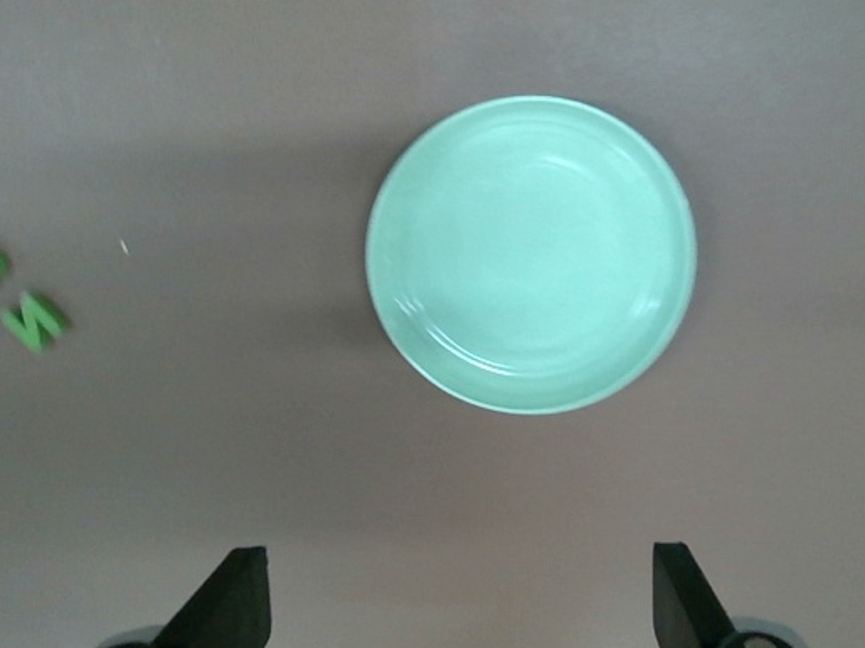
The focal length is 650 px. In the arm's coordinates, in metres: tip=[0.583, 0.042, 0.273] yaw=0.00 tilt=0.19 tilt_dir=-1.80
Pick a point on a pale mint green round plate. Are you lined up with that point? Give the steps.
Pale mint green round plate: at (530, 253)
Spot straight below the gripper: (501, 286)
Gap right in the image ~ 0.019 m
Gap up in the image ~ 0.022 m
Image right, in the arm's axes = (cos(yaw), sin(yaw)) = (cos(0.00), sin(0.00)) = (1.000, 0.000)
Image up, in the arm's axes = (-sin(yaw), cos(yaw)) = (0.000, 1.000)
Move = gap right * image right + gap up * image up = 0.019 * (1.000, 0.000) + 0.022 * (0.000, 1.000) = (0.019, 0.022) m
Target = tip + move = (0.583, 0.042) + (0.019, 0.022) = (0.602, 0.064) m
Distance to move = sqrt(0.019**2 + 0.022**2) = 0.029 m
Lined up (within 0.02 m)? 0.029 >= 0.02, so no
